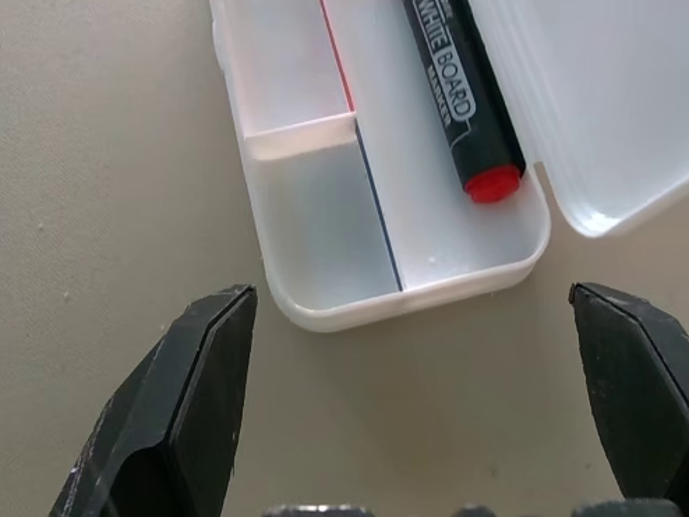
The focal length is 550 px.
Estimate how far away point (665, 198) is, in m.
0.127
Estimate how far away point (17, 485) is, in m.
0.160
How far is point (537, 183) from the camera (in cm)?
16.7
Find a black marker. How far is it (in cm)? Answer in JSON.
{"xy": [488, 174], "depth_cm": 16.8}
